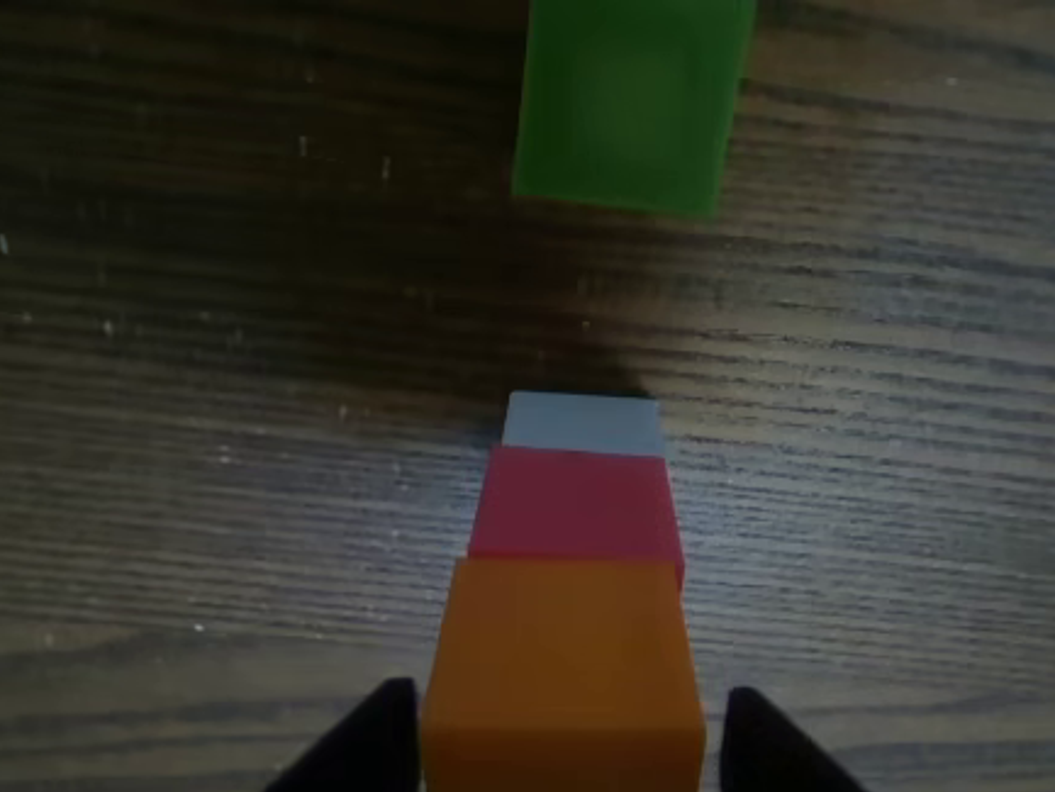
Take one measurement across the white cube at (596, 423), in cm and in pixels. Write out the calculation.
Actual size ~ 2.5 cm
Opposite edges: (508, 418), (662, 428)
Size in the image = sqrt((662 - 508)**2 + (428 - 418)**2) = 154 px
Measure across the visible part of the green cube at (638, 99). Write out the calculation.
Actual size ~ 2.5 cm
Opposite edges: (522, 86), (732, 110)
Size in the image = sqrt((732 - 522)**2 + (110 - 86)**2) = 211 px
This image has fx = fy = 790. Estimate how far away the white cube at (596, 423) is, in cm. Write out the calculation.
Distance = focal length * actual size / size in the image = 790 * 2.5 / 154 = 12.8 cm
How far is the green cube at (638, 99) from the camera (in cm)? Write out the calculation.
Distance = focal length * actual size / size in the image = 790 * 2.5 / 211 = 9.4 cm
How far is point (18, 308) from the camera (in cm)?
13.3
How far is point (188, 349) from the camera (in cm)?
13.6
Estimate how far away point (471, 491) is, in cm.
14.8
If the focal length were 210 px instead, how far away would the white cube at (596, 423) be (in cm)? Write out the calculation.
Distance = focal length * actual size / size in the image = 210 * 2.5 / 154 = 3.4 cm
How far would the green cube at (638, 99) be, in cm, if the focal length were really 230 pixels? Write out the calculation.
Distance = focal length * actual size / size in the image = 230 * 2.5 / 211 = 2.7 cm
